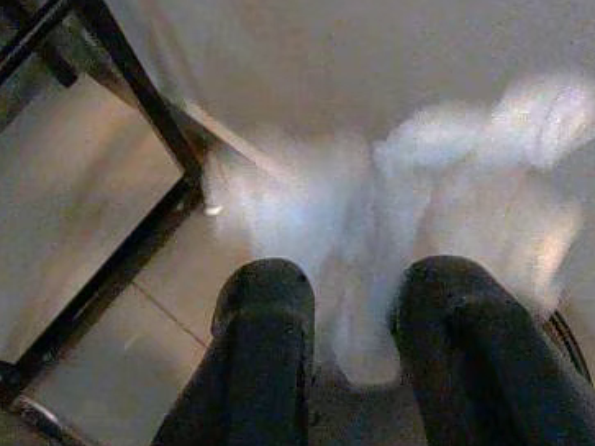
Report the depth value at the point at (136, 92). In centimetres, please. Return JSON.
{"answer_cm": 60.5}
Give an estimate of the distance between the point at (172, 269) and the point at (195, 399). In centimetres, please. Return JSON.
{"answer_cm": 74.9}
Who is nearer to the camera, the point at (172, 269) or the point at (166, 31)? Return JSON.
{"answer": "point at (166, 31)"}
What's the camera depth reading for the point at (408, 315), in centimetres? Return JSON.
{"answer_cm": 8.9}
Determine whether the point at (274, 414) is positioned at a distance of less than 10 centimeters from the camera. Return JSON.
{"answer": true}
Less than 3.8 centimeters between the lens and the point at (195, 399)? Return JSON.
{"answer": false}
